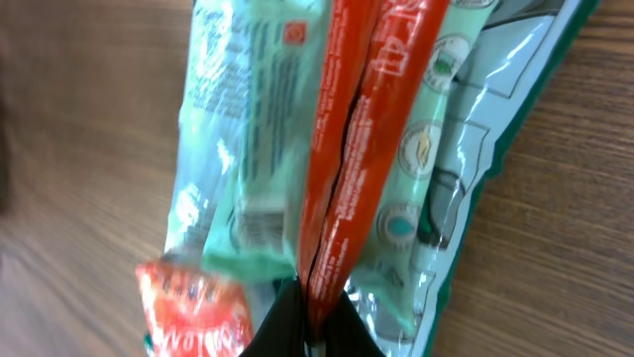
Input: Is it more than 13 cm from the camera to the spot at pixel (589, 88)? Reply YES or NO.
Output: NO
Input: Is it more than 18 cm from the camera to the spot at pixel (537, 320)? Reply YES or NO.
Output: NO
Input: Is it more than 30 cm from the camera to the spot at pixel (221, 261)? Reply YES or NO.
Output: NO
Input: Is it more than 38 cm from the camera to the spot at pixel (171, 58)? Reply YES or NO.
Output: NO
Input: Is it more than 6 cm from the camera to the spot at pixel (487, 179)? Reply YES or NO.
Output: YES
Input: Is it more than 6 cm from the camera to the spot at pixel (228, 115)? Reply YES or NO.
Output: YES
